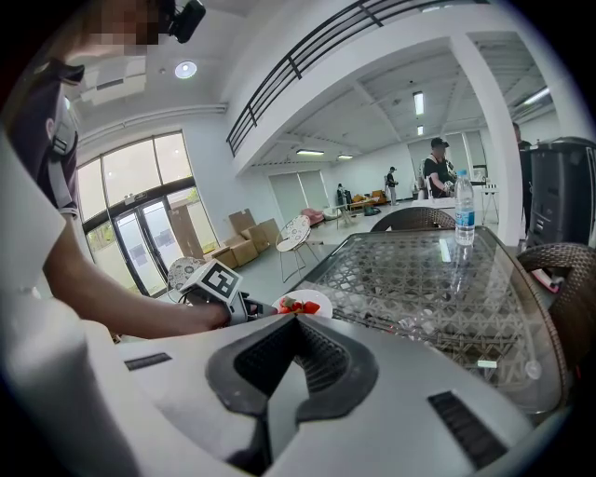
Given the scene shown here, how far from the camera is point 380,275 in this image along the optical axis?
345 mm

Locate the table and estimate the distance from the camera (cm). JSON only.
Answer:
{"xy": [419, 279], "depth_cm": 26.5}

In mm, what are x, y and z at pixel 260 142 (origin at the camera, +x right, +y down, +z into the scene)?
(-796, -2083, 2458)

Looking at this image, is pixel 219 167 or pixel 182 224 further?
pixel 219 167

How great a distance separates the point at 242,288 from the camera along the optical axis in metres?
1.930

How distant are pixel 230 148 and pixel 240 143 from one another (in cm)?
66.1

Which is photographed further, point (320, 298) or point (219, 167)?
point (219, 167)

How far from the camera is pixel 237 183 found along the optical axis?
372.9 centimetres

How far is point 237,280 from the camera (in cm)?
22.6

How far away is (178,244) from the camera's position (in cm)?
284.8

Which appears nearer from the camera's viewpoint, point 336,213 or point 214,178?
point 214,178

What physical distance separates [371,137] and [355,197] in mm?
2543

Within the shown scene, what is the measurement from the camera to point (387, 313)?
225 millimetres

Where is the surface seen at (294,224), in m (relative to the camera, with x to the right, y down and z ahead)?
(-0.058, -0.241, 1.776)

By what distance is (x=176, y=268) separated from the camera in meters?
1.150

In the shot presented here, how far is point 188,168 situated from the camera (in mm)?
2981

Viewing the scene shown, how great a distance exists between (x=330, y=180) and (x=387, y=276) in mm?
6889

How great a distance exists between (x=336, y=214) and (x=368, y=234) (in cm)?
518.8
